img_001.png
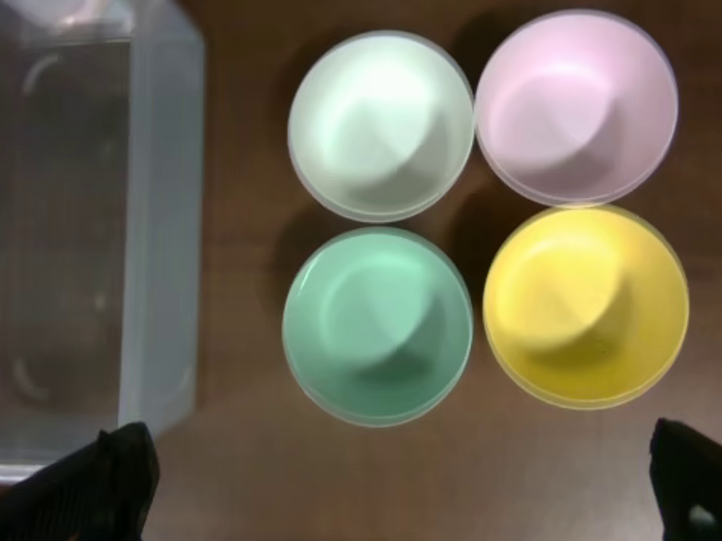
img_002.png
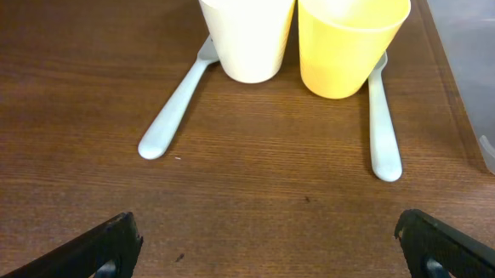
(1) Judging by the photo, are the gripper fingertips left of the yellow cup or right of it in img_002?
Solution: Left.
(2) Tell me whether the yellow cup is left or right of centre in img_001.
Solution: Right.
